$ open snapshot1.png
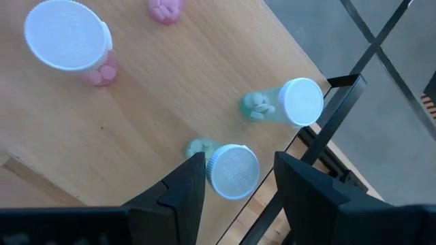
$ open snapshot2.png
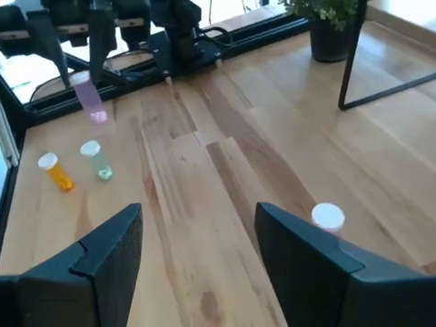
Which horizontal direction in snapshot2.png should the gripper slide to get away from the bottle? right
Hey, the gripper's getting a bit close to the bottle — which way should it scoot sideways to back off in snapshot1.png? left
